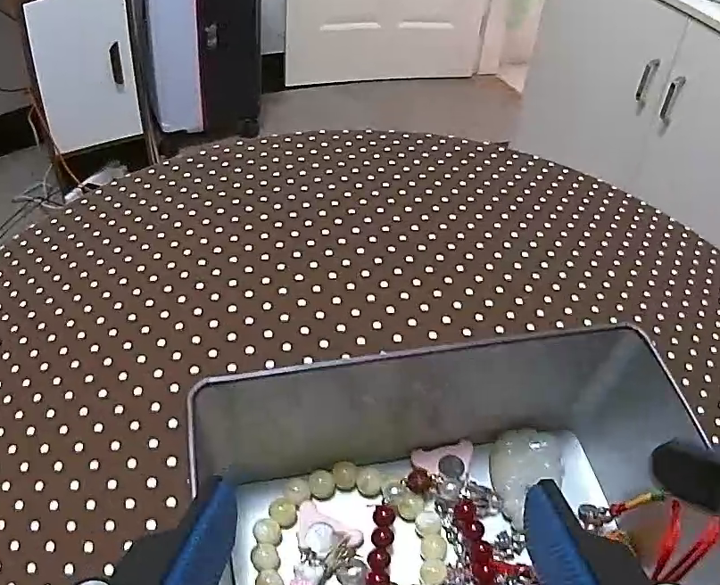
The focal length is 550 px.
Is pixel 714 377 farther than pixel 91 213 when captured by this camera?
No

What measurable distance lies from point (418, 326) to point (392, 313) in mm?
15

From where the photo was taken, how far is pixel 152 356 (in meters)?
0.232

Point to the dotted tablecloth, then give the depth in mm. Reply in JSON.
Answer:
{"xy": [289, 255], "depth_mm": 284}

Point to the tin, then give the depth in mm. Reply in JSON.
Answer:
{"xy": [425, 381], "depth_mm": 164}

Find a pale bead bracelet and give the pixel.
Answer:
(289, 559)

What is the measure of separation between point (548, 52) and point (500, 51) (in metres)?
1.228

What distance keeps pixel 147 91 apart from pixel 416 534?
163.1cm

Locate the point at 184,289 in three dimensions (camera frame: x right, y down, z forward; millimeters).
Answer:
(-87, -3, 263)

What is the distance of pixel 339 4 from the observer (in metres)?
1.874

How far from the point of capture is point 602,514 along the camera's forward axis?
0.180 m

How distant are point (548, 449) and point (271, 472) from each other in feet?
0.350

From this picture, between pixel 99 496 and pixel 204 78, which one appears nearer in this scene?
pixel 99 496

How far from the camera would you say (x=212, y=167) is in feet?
1.124

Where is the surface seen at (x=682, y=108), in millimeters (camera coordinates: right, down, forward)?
(593, -361, 859)

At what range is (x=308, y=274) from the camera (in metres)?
0.275

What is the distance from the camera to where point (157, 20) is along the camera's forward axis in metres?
1.349

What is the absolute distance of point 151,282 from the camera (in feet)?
0.872

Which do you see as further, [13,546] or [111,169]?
[111,169]

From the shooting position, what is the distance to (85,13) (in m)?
1.120
